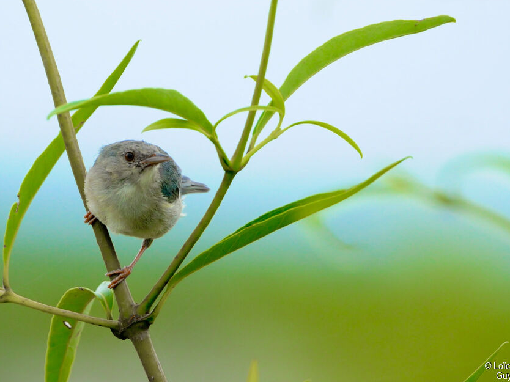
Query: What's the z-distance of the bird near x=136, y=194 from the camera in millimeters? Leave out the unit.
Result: 411
